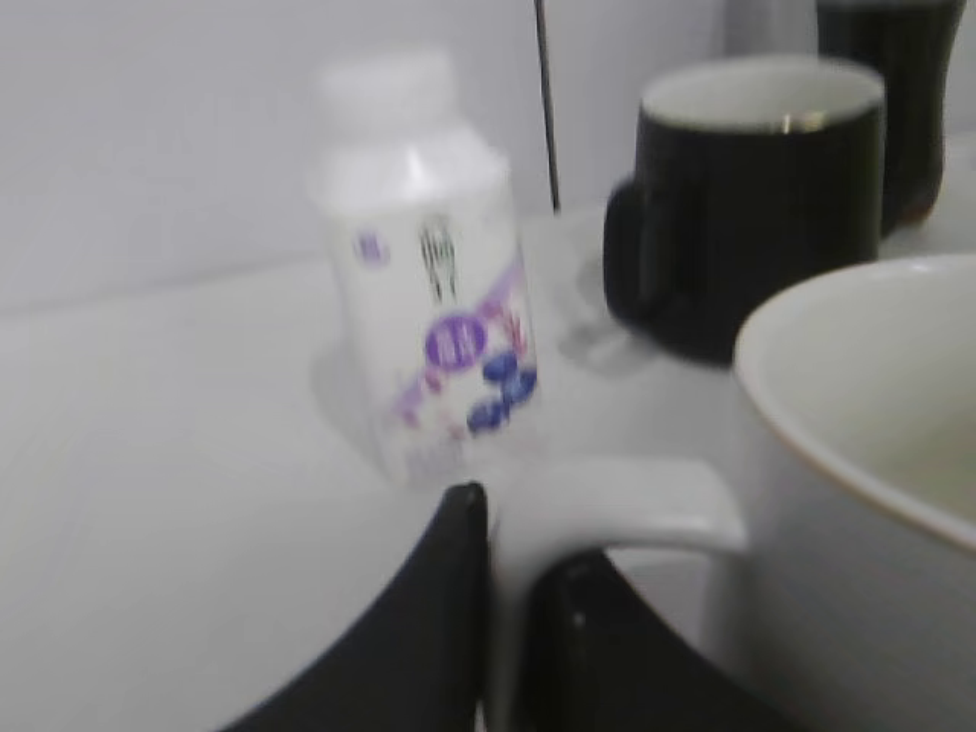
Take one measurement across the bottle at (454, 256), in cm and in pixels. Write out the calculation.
Physical span ~ 5.2 cm
Opposite edges: (340, 284), (517, 242)
Apparent span = sqrt((517 - 340)**2 + (284 - 242)**2) = 182 px
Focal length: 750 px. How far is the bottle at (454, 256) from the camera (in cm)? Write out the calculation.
Distance from the camera = focal length * physical span / apparent span = 750 * 5.2 / 182 = 21.4 cm
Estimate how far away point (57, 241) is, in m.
0.372
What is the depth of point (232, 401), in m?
0.295
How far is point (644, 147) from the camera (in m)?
0.264
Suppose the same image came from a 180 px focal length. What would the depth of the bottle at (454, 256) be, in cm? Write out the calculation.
Distance from the camera = focal length * physical span / apparent span = 180 * 5.2 / 182 = 5.1 cm
